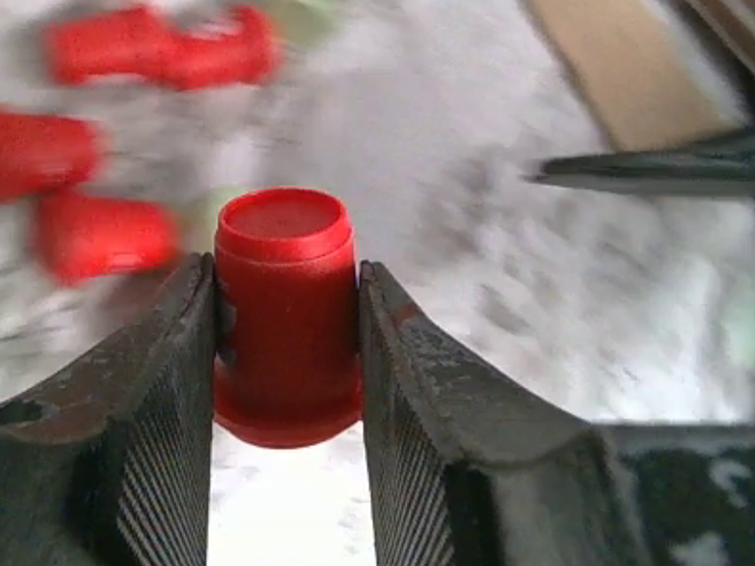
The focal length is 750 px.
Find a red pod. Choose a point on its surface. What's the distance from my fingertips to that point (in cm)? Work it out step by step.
Where the fingertips would meet: pixel (270, 274), depth ≈ 15.0 cm
Red pod: pixel (287, 377), depth ≈ 13.7 cm
Forward = object depth - fingertip depth = 13.7 - 15.0 = -1.3 cm
Right of the fingertips ≈ 0.4 cm
Down from the fingertips ≈ 1.7 cm
Straight-line distance = √(forward² + right² + down²) = √((-1.3)² + 0.4² + 1.7²) = 2.2 cm
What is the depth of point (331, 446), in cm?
30.4
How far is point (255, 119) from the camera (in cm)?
33.9
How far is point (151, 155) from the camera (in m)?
0.310
